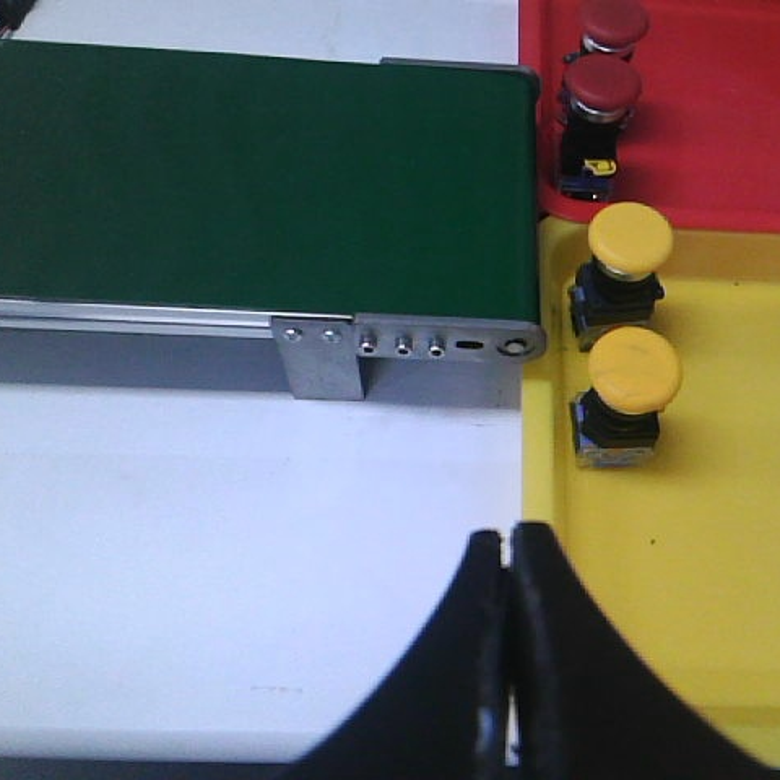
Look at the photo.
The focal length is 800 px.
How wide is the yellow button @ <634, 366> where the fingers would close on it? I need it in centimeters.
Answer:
About 3.7 cm across.
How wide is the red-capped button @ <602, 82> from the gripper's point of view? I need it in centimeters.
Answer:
I'd put it at 3.8 cm.
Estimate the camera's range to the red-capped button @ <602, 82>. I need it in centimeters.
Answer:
It's about 39.6 cm away.
